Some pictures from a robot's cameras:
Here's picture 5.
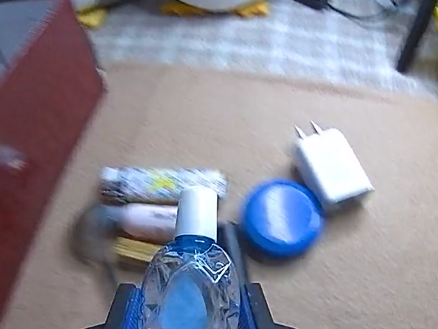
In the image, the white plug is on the right.
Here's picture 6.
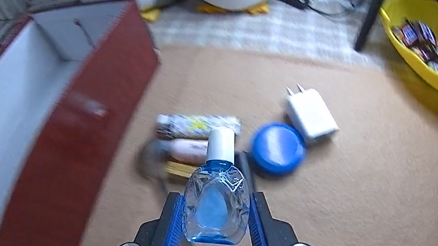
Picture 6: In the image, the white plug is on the right.
